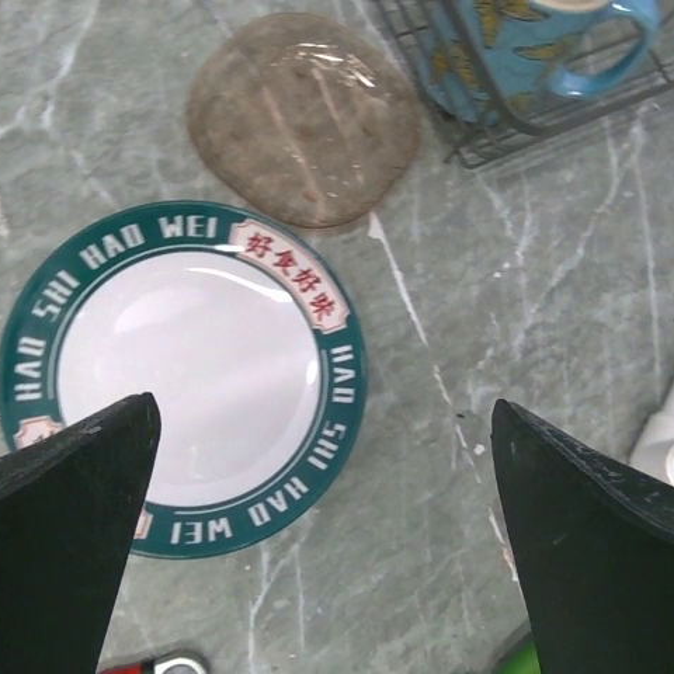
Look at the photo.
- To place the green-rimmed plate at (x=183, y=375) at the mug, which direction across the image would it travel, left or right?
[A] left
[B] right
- [B]
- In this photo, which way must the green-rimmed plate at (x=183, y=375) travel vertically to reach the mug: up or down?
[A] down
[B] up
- [B]
